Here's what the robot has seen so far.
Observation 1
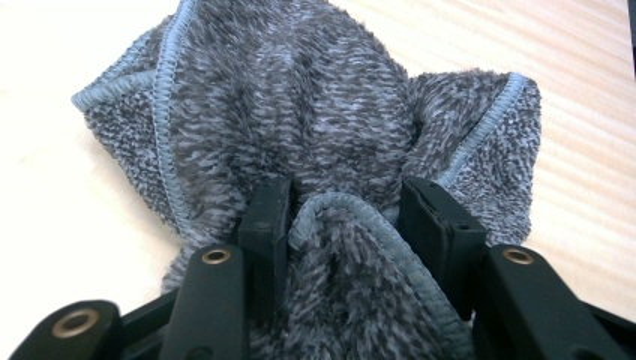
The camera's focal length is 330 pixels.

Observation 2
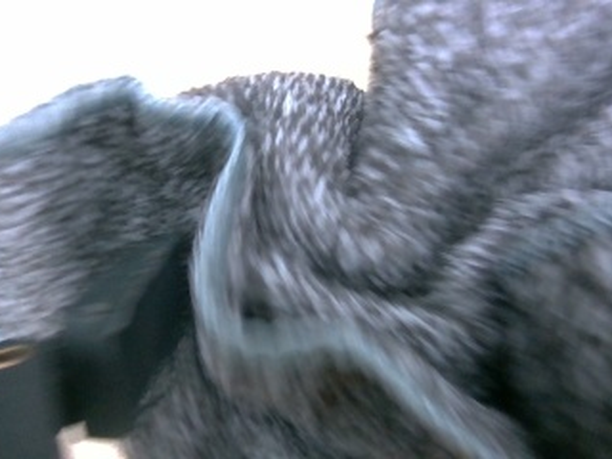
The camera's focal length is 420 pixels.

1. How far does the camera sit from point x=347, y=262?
81mm
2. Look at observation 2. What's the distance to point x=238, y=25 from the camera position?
135mm
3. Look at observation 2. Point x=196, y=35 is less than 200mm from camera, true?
yes
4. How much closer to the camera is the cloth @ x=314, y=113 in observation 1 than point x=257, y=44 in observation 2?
25mm
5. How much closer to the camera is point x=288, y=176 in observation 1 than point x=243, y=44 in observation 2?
38mm
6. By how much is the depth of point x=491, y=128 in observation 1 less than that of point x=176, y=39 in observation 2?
32mm
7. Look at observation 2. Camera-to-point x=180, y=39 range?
133mm
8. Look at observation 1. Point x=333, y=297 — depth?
75mm
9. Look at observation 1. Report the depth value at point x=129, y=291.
100mm
